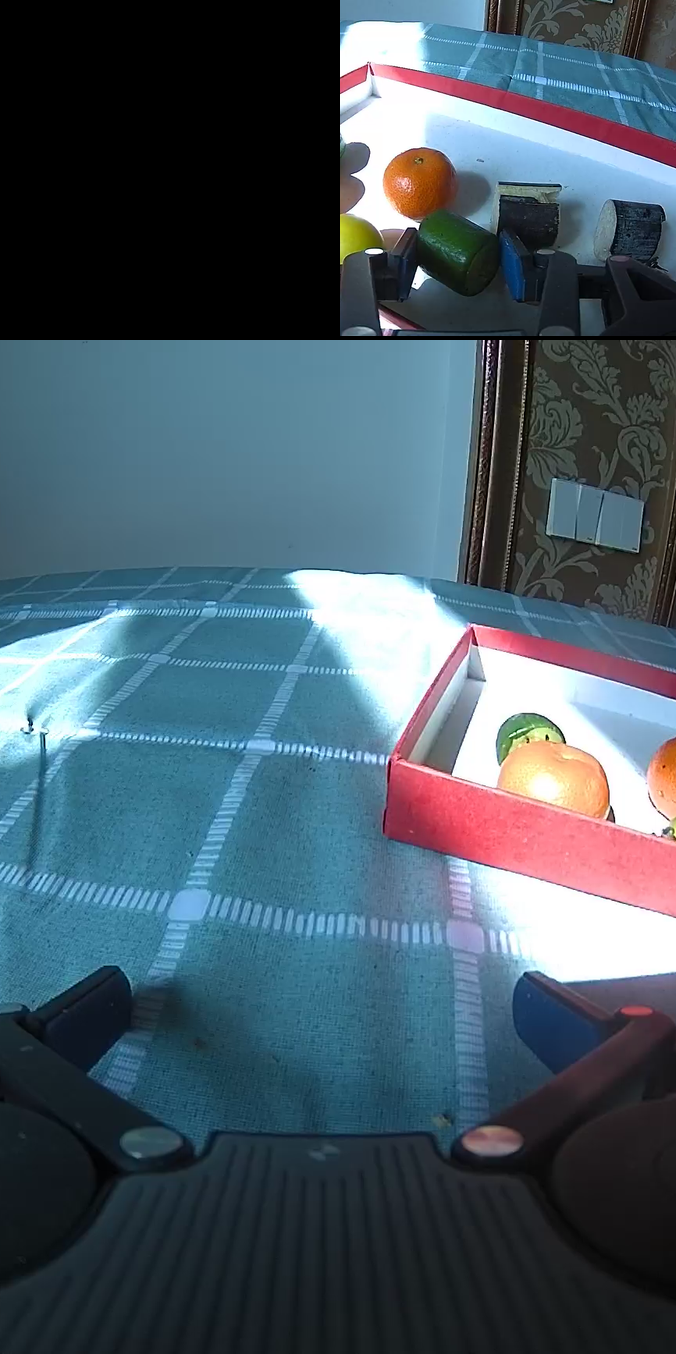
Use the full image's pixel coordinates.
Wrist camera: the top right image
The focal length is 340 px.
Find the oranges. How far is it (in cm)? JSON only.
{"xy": [420, 182], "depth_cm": 18.0}
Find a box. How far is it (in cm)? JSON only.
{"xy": [508, 101], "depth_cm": 26.9}
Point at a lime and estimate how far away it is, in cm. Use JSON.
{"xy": [347, 239], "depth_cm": 14.6}
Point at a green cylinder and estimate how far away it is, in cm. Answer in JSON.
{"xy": [458, 252], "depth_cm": 12.2}
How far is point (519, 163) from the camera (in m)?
0.24
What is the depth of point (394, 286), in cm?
9.4
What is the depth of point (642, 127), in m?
0.31
